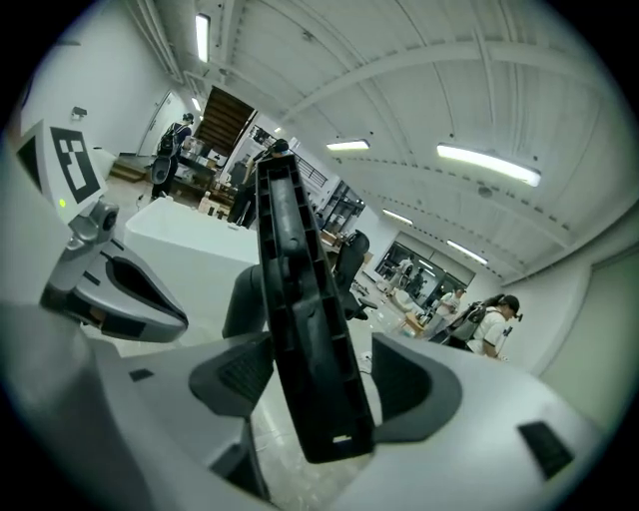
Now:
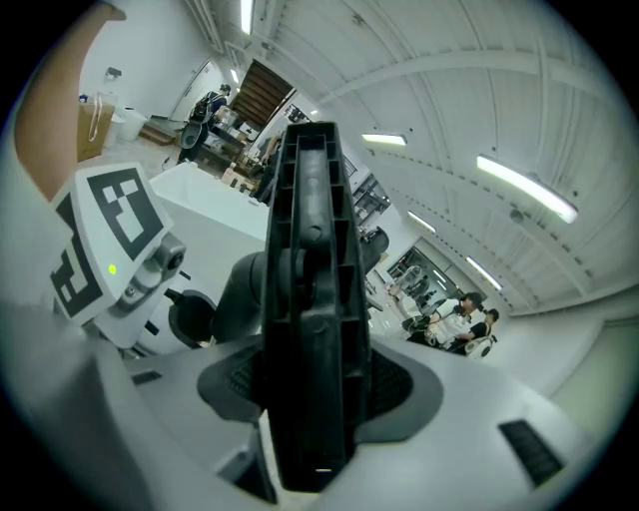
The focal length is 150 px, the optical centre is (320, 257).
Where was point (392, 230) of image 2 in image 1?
[371, 230]
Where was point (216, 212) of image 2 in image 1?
[199, 242]
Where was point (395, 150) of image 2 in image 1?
[360, 154]
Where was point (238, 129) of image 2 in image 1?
[206, 157]
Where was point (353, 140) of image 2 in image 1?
[319, 152]
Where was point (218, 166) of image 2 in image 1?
[191, 196]
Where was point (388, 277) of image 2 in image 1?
[377, 276]
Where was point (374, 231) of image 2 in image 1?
[354, 234]
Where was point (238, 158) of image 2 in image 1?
[210, 185]
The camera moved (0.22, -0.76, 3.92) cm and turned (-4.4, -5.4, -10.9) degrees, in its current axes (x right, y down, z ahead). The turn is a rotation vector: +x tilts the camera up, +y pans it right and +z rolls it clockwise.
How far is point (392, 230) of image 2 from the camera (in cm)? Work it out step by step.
Match in image 1: (371, 230)
Lens distortion: small
With the camera's turn undone = (371, 230) rotated by (4.4, 5.4, 10.9) degrees = (394, 229)
Parallax in x = 394 − 392 = 2 px, too small to triangulate
Depth by eye ≈ 521.2 cm
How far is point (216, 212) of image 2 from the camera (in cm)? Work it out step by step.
Match in image 1: (199, 242)
Lens distortion: too large to triangulate
Depth by eye ≈ 81.0 cm
